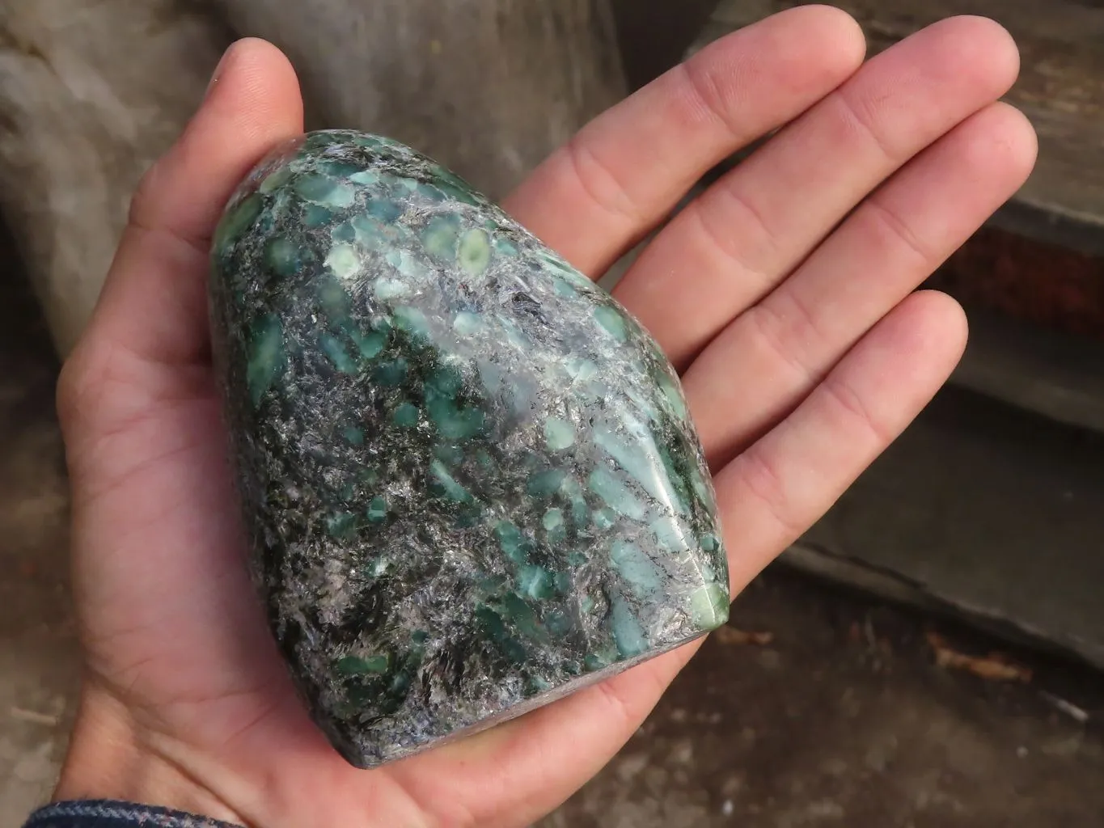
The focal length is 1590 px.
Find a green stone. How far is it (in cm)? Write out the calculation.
Location: (444, 453)
Opposite edges: (293, 144), (568, 691)
Size in the image = √((568 − 293)² + (691 − 144)²) = 612 px
Real size ≈ 10.3 cm
Distance = focal length × real size ÷ size in the image = 1590 × 10.3 ÷ 612 = 26.8 cm
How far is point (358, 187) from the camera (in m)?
0.27
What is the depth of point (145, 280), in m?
0.30
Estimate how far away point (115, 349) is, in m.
0.30
